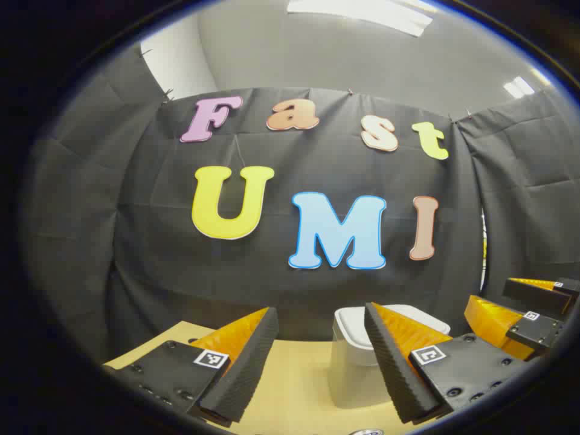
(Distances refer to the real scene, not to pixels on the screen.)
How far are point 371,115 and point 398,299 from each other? about 88.5 centimeters
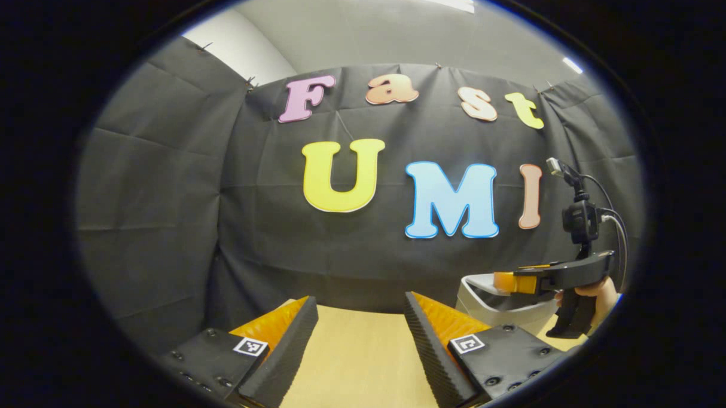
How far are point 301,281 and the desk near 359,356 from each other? about 47.9 centimeters
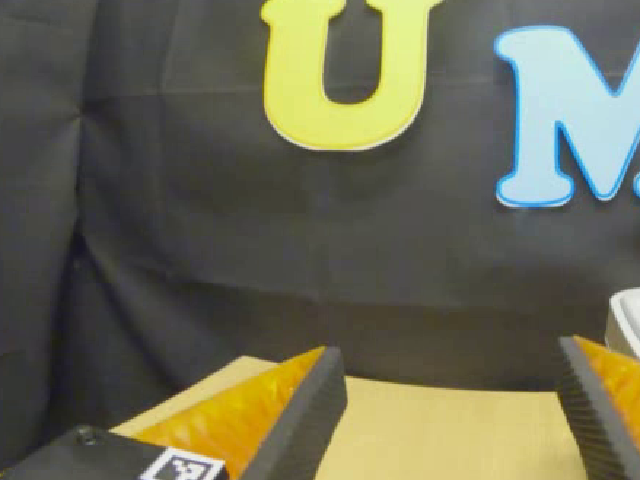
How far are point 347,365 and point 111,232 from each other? about 64.6 centimeters
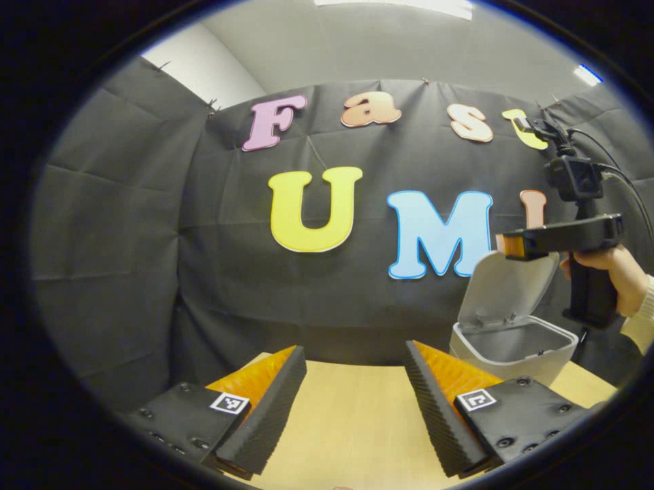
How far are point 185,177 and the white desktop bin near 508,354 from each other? about 154.5 centimeters
